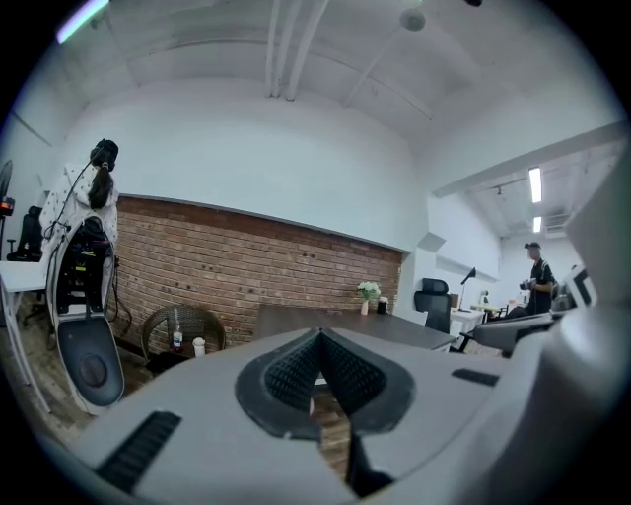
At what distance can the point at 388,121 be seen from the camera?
1.499 m

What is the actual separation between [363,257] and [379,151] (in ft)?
4.045

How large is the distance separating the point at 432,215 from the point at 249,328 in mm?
2042

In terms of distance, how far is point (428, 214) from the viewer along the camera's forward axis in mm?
1312

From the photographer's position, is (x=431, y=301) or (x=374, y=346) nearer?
(x=374, y=346)

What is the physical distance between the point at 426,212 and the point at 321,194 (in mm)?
1118

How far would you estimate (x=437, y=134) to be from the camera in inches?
49.11

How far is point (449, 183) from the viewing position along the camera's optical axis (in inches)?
45.37

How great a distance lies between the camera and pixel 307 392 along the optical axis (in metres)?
0.084

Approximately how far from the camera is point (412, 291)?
1380mm

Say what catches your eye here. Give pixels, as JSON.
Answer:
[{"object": "person", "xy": [536, 286]}]

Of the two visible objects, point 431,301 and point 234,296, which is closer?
point 234,296

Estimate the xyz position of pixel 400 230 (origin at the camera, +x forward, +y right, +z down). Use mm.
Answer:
(1437, 872, -241)

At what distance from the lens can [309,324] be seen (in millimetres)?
829

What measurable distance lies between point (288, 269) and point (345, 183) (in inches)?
35.45

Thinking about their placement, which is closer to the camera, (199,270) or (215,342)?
(215,342)

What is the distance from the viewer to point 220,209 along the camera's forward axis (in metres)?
1.045

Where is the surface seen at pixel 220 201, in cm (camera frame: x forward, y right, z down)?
(92.8, -69.5, -37.0)
